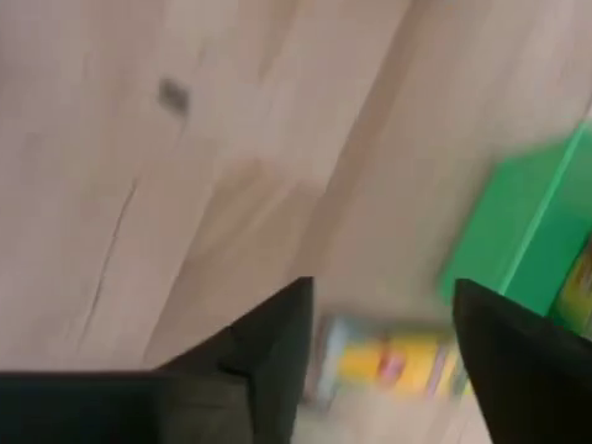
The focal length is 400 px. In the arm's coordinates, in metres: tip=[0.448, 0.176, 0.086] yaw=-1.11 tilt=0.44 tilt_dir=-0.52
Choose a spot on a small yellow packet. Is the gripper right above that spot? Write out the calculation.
Small yellow packet: pixel (386, 361)
Going straight down, the gripper lands at: (306, 240)
Gap right in the image: about 0.036 m
Gap up in the image: about -0.062 m
Image right, in the arm's axes = (cos(yaw), sin(yaw)) = (cos(-1.11), sin(-1.11)) = (0.445, -0.896)
Image up, in the arm's axes = (-sin(yaw), cos(yaw)) = (0.896, 0.445)
Move = gap right * image right + gap up * image up = 0.036 * (0.445, -0.896) + (-0.062) * (0.896, 0.445) = (-0.040, -0.060) m
Target = tip + move = (0.448, 0.176) + (-0.040, -0.060) = (0.408, 0.116) m
Distance to move = sqrt((-0.040)^2 + (-0.060)^2) = 0.072 m
Lined up (within 0.02 m)? 0.072 >= 0.02, so no
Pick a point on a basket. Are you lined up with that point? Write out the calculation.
Basket: pixel (554, 247)
Going straight down, the gripper lands at: (306, 240)
Gap right in the image: about 0.165 m
Gap up in the image: about -0.014 m
Image right, in the arm's axes = (cos(yaw), sin(yaw)) = (cos(-1.11), sin(-1.11)) = (0.445, -0.896)
Image up, in the arm's axes = (-sin(yaw), cos(yaw)) = (0.896, 0.445)
Move = gap right * image right + gap up * image up = 0.165 * (0.445, -0.896) + (-0.014) * (0.896, 0.445) = (0.061, -0.154) m
Target = tip + move = (0.448, 0.176) + (0.061, -0.154) = (0.509, 0.022) m
Distance to move = sqrt(0.061^2 + (-0.154)^2) = 0.166 m
Lined up (within 0.02 m)? 0.166 >= 0.02, so no
